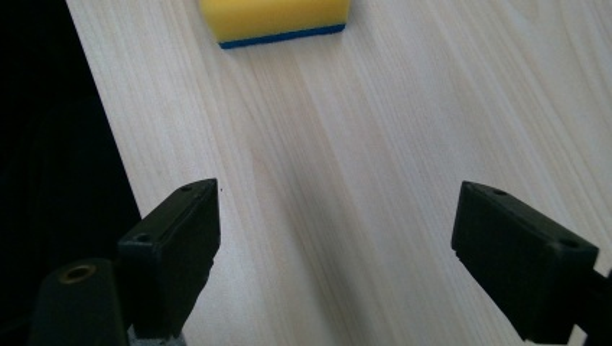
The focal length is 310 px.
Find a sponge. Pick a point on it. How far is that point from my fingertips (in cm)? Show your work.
Where the fingertips would meet: at (330, 196), depth: about 11.2 cm
Sponge: at (247, 22), depth: about 14.8 cm
Forward = object depth - fingertip depth = 14.8 - 11.2 = 3.6 cm
Right of the fingertips: about -3.6 cm
Down from the fingertips: about -8.0 cm
Distance = sqrt(forward^2 + right^2 + down^2) = sqrt(3.6^2 + (-3.6)^2 + (-8.0)^2) = 9.5 cm
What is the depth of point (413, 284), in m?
0.159
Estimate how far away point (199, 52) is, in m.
0.170
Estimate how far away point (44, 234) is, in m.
0.243
